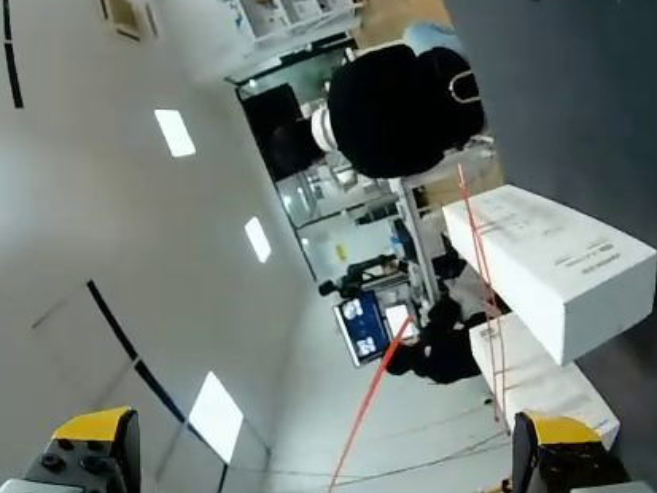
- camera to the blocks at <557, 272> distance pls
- Roughly 20.6cm.
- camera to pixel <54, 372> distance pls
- Roughly 119.2cm.
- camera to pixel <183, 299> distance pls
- Roughly 268.4cm.
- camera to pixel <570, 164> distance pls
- Roughly 26.4cm.
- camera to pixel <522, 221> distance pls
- Roughly 30.5cm.
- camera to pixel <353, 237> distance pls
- Roughly 632.4cm.
